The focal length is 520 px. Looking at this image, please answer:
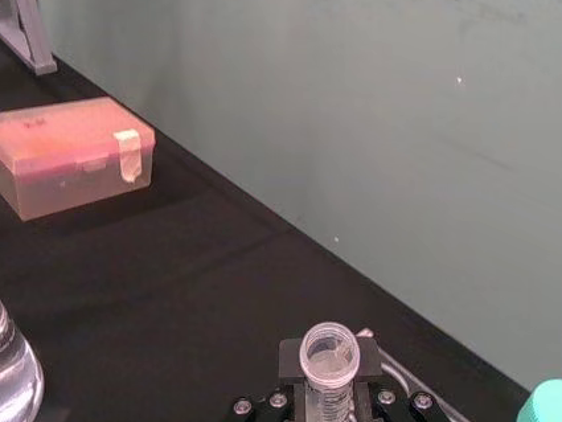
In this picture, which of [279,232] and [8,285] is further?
[279,232]

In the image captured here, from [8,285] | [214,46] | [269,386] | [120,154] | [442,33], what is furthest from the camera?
[214,46]

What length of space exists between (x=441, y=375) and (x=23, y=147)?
34.1 centimetres

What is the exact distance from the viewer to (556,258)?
2.167 ft

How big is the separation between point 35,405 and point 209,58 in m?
0.85

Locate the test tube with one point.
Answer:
(329, 372)

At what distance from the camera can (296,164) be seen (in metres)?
0.95

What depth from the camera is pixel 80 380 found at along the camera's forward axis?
0.30 m

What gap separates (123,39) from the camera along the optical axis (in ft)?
4.01

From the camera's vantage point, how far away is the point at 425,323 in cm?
38.3

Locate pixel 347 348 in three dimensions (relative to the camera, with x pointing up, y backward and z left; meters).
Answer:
(-0.038, -0.149, -0.019)

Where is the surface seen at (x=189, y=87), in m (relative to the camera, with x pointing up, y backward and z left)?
(0.262, -1.102, 0.193)

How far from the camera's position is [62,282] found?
364 mm

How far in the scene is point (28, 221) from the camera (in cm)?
41.0

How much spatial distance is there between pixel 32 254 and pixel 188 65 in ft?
2.53

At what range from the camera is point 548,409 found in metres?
0.17

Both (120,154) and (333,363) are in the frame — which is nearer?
(333,363)

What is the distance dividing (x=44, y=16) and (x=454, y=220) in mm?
1334
